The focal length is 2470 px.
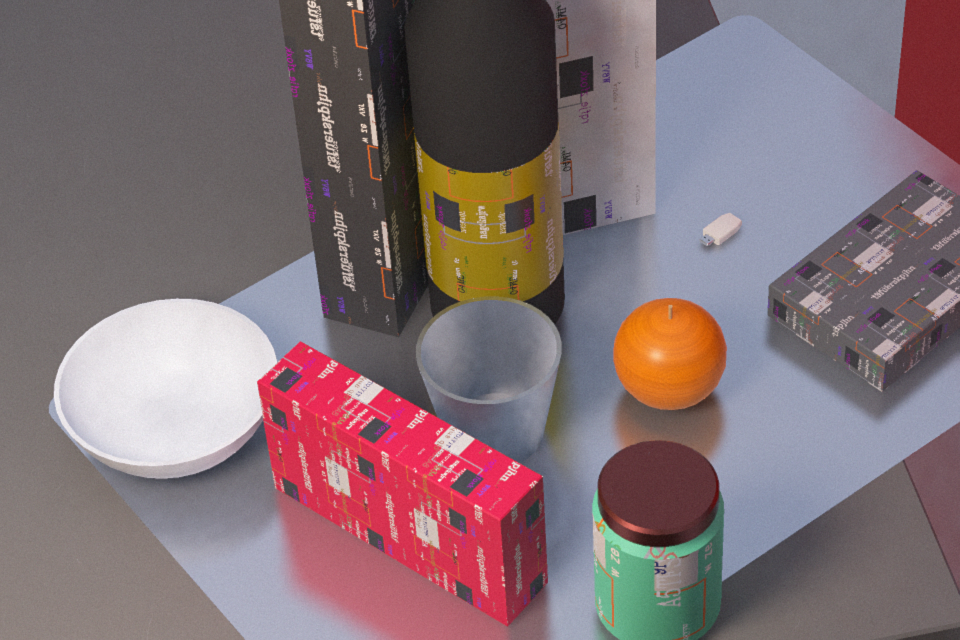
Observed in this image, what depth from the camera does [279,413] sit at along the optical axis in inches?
56.83

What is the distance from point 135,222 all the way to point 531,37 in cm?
38.3

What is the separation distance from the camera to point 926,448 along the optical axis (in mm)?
2412

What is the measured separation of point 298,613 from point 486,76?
13.04 inches

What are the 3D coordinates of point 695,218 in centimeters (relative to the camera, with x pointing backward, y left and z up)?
(-165.1, -14.4, 6.8)

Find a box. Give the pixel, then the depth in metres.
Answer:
(406,482), 1.397 metres

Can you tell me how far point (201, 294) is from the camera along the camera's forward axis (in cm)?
162.6

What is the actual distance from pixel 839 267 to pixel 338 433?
36.3 centimetres

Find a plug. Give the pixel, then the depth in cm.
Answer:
[720,229], 163.4 cm

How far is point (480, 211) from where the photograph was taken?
148.9cm

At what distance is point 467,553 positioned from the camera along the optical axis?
1404mm

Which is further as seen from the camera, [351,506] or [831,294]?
[831,294]

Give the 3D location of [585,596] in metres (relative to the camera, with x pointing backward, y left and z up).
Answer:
(-1.441, -0.062, -0.162)

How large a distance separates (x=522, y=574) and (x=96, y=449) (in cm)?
27.0

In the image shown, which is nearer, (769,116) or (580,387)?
(580,387)

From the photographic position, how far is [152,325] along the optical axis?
156.1 cm

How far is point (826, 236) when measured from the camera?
5.359 ft

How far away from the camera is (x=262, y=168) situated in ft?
5.60

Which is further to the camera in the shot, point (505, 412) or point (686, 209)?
point (686, 209)
